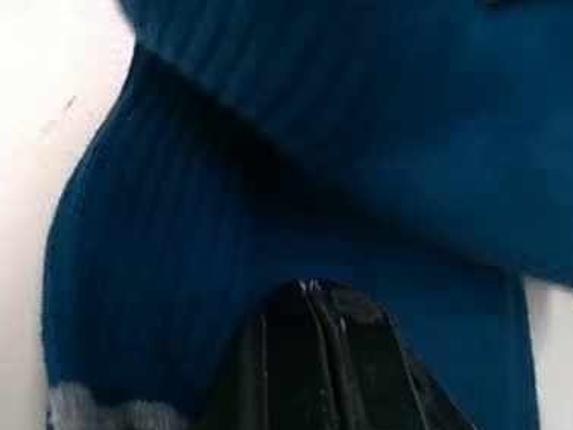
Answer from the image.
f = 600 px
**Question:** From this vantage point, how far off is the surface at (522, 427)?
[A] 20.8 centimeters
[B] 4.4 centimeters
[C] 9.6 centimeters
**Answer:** C

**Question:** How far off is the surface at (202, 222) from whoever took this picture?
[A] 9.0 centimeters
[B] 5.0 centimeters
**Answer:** A

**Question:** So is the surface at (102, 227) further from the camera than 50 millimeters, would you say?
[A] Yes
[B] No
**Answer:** A

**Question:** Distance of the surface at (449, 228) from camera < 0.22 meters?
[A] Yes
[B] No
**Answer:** A

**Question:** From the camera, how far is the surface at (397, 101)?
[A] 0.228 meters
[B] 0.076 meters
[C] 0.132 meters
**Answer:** B

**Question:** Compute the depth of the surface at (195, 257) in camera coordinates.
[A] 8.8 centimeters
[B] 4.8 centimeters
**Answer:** A

